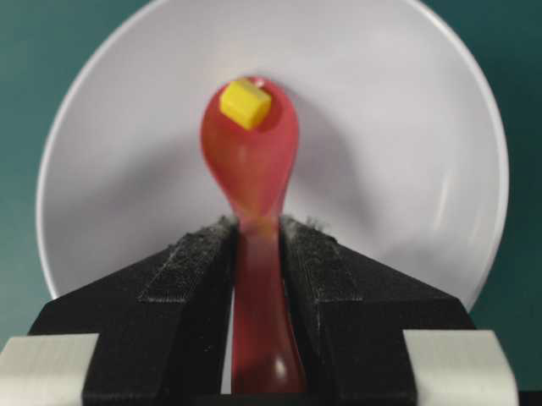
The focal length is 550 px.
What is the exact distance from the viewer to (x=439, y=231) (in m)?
0.180

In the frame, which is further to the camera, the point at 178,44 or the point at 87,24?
the point at 87,24

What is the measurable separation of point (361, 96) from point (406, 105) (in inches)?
0.88

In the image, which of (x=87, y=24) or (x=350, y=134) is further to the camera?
(x=87, y=24)

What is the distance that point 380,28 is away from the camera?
0.189 meters

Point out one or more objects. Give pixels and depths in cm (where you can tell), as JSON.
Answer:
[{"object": "white bowl", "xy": [386, 127], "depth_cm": 20.9}, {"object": "tiny yellow hexagonal prism block", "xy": [246, 103], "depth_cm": 20.1}, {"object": "pinkish-red spoon", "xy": [252, 165]}]

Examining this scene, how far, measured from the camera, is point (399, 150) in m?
0.205

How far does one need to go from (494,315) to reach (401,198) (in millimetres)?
57

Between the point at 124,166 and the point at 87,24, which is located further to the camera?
the point at 87,24

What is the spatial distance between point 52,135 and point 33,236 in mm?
81

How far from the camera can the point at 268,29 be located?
0.213m

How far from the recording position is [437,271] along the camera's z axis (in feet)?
0.560

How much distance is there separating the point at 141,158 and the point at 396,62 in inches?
4.10

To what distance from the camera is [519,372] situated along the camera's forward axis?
198 millimetres

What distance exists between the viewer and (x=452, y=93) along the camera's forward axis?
17.6 centimetres

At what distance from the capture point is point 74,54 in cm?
28.5

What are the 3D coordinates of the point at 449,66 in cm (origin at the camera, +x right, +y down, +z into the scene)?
(5.7, -4.6, 17.3)

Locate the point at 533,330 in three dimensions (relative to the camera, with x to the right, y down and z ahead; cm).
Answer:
(9.7, 4.4, 20.0)
